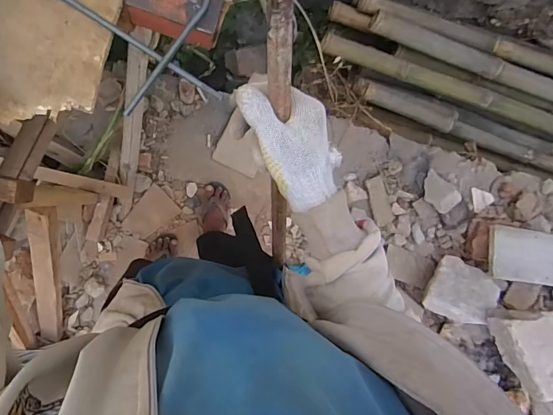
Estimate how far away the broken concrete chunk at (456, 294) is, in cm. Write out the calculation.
Edges: (432, 275), (496, 308)
Actual size ~ 23.8 cm
Size in the image = sqrt((496 - 432)**2 + (308 - 275)**2) = 72 px
Focal length ~ 400 px
Distance from the camera = focal length * actual size / size in the image = 400 * 23.8 / 72 = 132.2 cm
